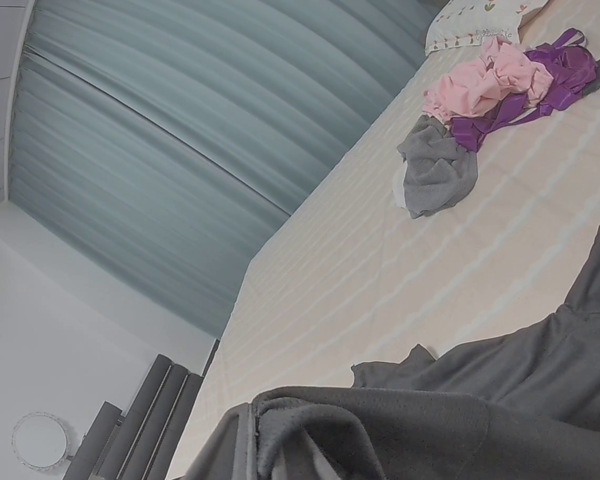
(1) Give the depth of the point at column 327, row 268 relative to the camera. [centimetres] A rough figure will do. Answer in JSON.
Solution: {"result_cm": 74}
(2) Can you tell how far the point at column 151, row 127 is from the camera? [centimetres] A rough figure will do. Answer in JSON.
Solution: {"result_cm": 160}
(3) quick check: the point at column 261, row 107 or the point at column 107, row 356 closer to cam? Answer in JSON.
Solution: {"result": "point at column 261, row 107"}
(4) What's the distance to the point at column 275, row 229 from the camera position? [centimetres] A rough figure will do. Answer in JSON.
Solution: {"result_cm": 195}
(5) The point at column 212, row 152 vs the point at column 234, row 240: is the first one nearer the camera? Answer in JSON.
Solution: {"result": true}
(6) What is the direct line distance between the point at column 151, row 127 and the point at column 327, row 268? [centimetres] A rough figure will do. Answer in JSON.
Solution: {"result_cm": 160}
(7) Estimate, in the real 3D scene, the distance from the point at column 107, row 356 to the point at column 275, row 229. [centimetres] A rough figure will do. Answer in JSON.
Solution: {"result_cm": 200}
